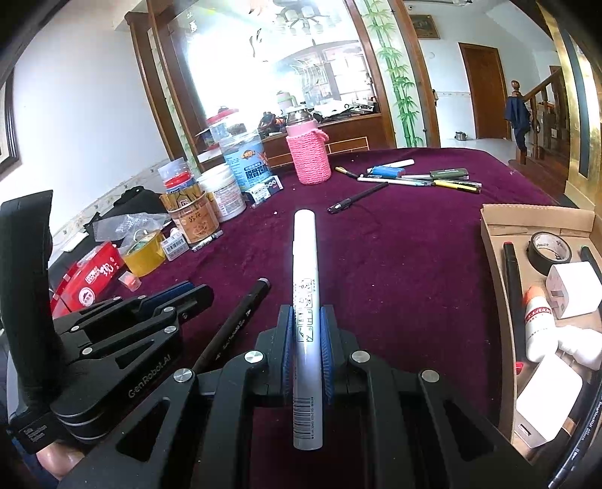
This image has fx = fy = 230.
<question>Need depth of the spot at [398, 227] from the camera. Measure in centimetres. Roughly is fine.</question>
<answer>28 centimetres</answer>
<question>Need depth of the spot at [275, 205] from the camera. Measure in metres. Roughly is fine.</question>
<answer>0.46 metres</answer>
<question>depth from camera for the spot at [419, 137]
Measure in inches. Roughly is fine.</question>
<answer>43 inches</answer>
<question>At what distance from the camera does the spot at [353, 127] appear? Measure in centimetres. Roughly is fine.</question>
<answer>104 centimetres</answer>
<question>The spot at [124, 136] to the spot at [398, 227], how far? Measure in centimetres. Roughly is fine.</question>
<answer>180 centimetres</answer>
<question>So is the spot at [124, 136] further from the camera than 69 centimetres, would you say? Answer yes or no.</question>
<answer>yes</answer>
